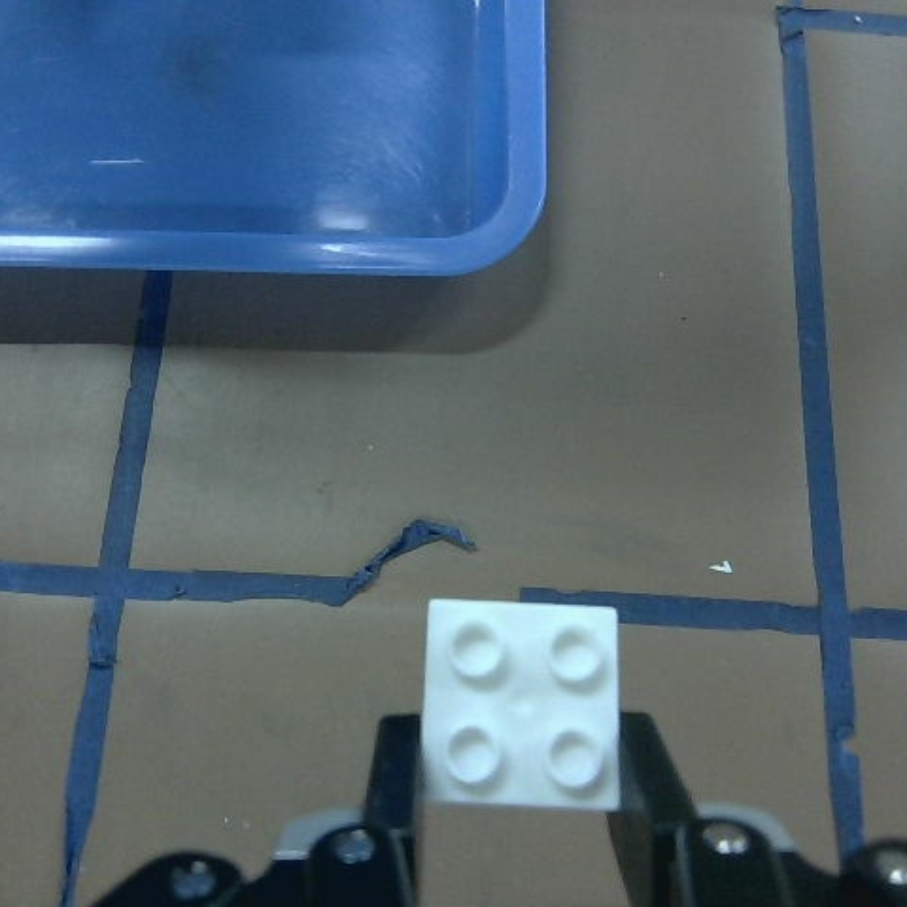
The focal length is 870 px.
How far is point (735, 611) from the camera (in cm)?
28.9
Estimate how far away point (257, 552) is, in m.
0.293
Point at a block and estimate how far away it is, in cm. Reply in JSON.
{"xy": [518, 717], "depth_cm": 14.1}
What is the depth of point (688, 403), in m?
0.309
